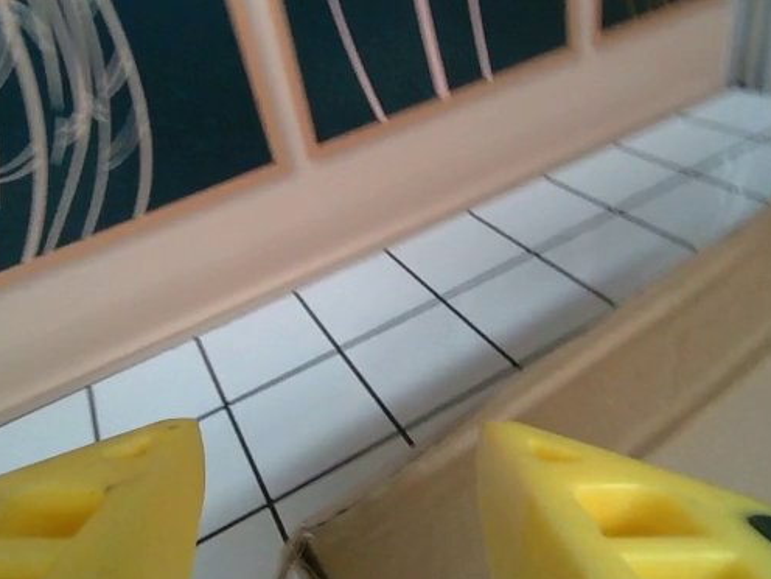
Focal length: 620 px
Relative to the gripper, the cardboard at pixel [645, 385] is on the right.
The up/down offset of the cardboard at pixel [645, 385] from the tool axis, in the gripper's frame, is 8 cm down.
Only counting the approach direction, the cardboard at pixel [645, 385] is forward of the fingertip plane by 10 cm.
